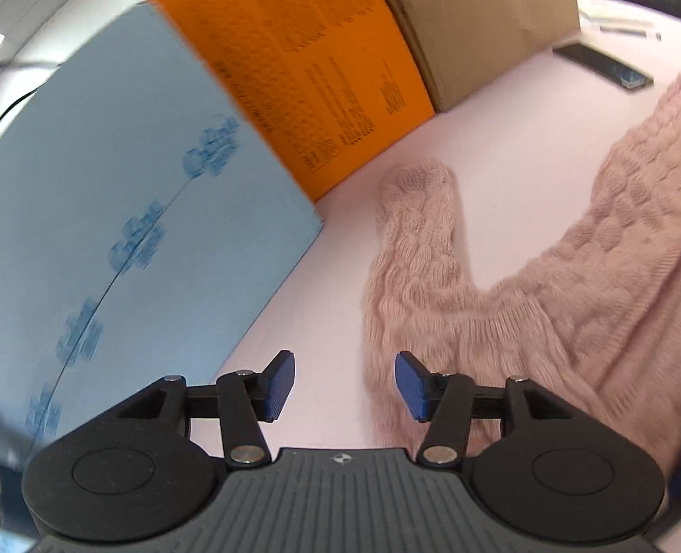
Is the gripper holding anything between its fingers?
No, there is nothing between the gripper's fingers.
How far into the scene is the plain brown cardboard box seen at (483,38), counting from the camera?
0.298 metres.
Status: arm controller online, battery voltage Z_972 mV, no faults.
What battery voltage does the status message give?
Z_972 mV
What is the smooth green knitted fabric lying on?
The fabric is pink and textured, on a pale surface.
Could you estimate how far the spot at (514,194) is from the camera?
0.233 metres.
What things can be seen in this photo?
A light blue box, an orange printed box, a brown box, a pink knitted fabric, a dark flat object and a black gripper.
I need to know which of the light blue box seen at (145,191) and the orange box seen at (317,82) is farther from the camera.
The orange box.
